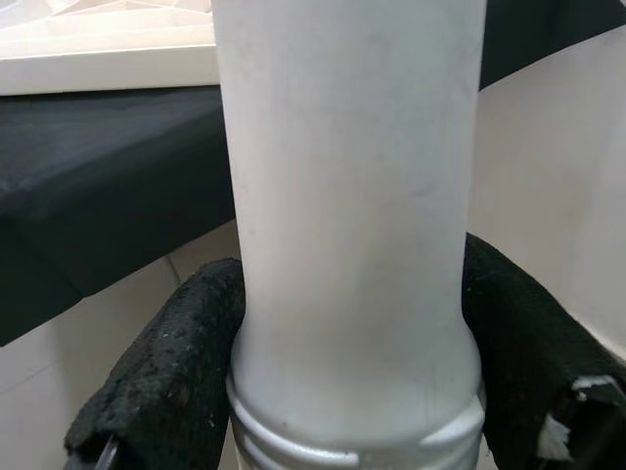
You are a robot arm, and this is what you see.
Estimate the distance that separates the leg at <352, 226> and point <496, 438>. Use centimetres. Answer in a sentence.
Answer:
The vector from the leg at <352, 226> to point <496, 438> has a length of 4 cm.
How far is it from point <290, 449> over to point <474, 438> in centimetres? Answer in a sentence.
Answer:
Point <290, 449> and point <474, 438> sit about 3 cm from each other.
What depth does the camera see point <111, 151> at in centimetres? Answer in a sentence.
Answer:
Point <111, 151> has a depth from the camera of 32 cm.
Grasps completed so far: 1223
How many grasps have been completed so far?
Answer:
1223 grasps have been completed so far.
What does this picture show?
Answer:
It is a close-up of a white, rounded post between two worn black gripper pads, with a dark band and pale surfaces behind it.
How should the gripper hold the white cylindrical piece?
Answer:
Close the pads evenly on opposite sides of it with a firm but moderate grip, so it doesn't slip or get scuffed.
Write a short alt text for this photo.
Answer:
A smooth white cylindrical post with a ridged lower end sits between two dark gripper fingers.
